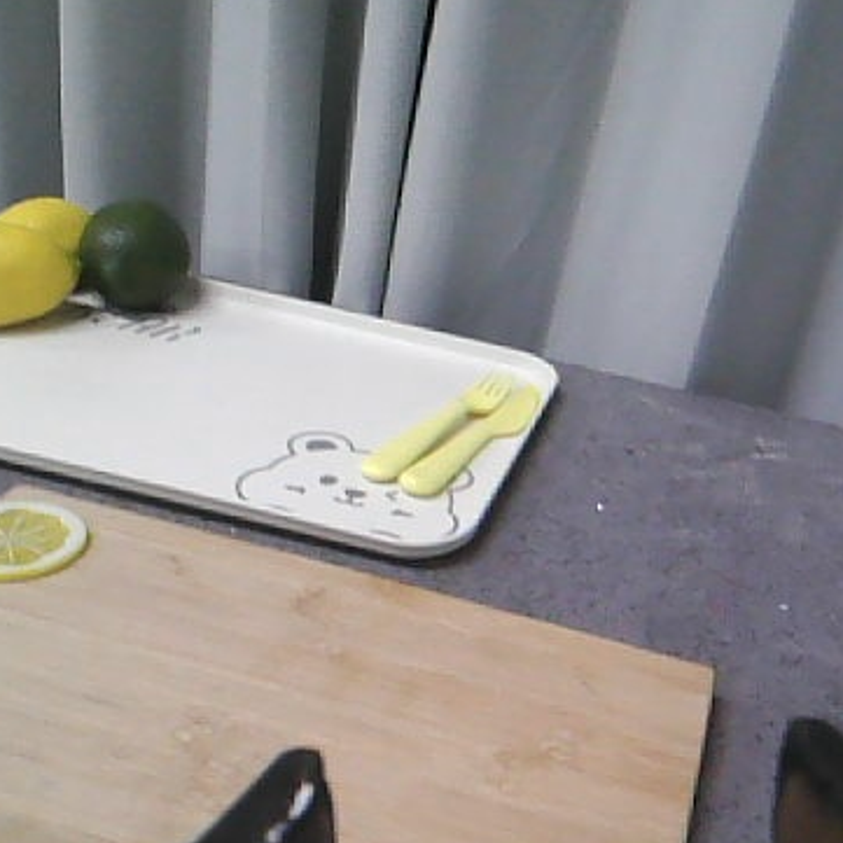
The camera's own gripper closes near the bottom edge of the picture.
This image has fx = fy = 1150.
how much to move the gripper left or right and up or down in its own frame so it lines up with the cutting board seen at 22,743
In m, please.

0.180 meters left and 0.141 meters down

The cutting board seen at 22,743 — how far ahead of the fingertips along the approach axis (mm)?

238 millimeters

